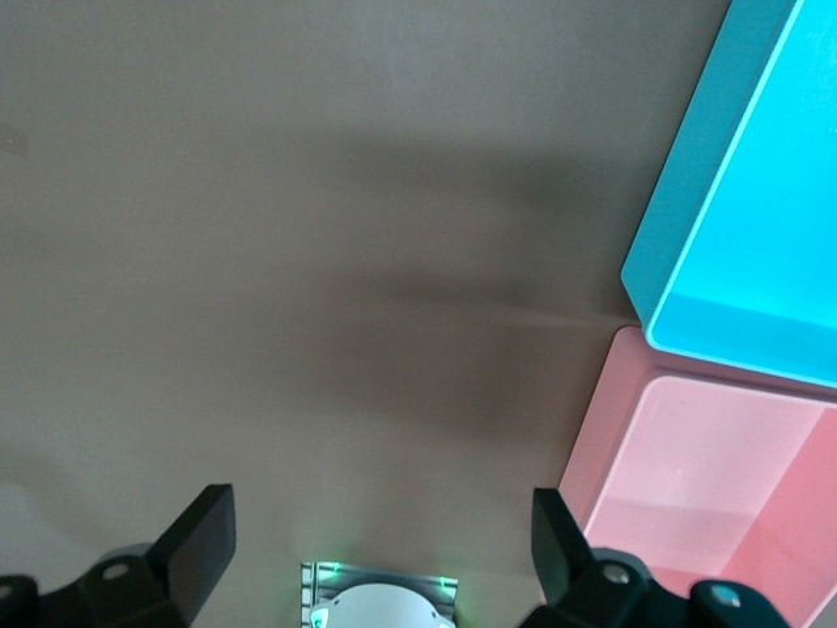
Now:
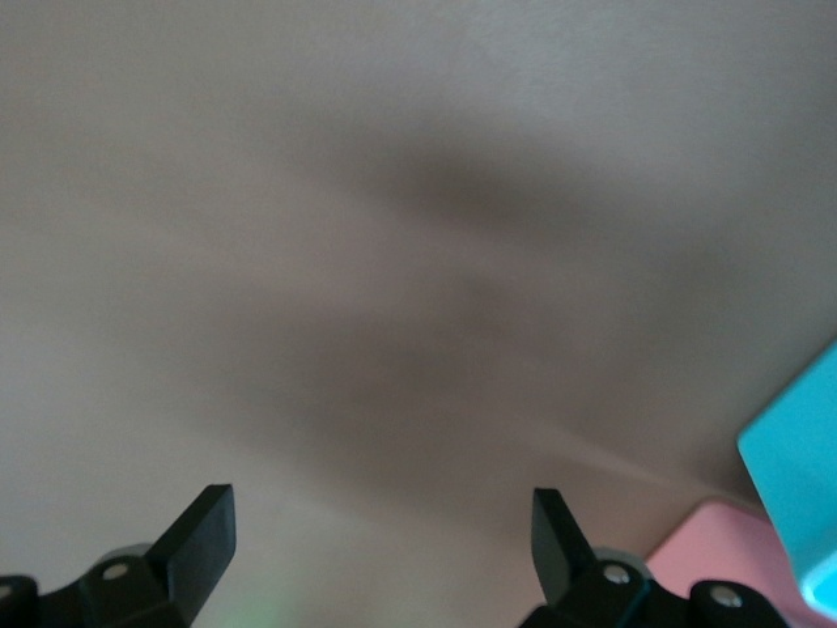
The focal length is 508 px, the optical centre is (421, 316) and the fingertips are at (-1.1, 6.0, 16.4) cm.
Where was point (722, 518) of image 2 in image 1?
[627, 335]
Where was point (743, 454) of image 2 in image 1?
[625, 287]
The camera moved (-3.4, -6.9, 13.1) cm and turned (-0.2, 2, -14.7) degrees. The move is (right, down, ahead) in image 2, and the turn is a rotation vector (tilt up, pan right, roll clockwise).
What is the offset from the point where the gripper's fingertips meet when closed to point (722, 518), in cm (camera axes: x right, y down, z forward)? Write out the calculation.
Match in image 1: (627, 335)
Lens distortion: small
Without the rotation = (627, 335) rotated by (0.2, -2, 14.7) degrees = (596, 382)
Disparity in y = 382 − 518 = -136 px
Pixels from centre = 382 − 316 = 66 px
Depth = (focal length × move down − pixels from centre × move ahead) ÷ disparity = (508 × (-6.9) − 66 × 13.1) ÷ (-136) = (-3505.2 − 864.6) ÷ (-136) = -4369.8 ÷ (-136) = 32.1 cm
Right of the camera ≈ 19.2 cm
Down from the camera ≈ 13.0 cm
Offset = (right, down, depth) − fingertips = (19.2, 13.0, 32.1) − (-1.1, 6.0, 16.4) = (20.3, 7.0, 15.7) cm
Between the fingers? no
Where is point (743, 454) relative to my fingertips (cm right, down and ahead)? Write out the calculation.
Match in image 1: (625, 287)
Lens distortion: small
Without the rotation = (625, 287) rotated by (0.2, -2, 14.7) degrees = (606, 335)
Disparity in x = 606 − 743 = -137 px
Pixels from centre = 606 − 421 = 185 px
Depth = (focal length × move right − pixels from centre × move ahead) ÷ disparity = (508 × (-3.4) − 185 × 13.1) ÷ (-137) = (-1727.2 − 2423.5) ÷ (-137) = -4150.7 ÷ (-137) = 30.3 cm
Right of the camera ≈ 19.4 cm
Down from the camera ≈ 8.4 cm
Offset = (right, down, depth) − fingertips = (19.4, 8.4, 30.3) − (-1.1, 6.0, 16.4) = (20.5, 2.4, 13.9) cm
Between the fingers? no
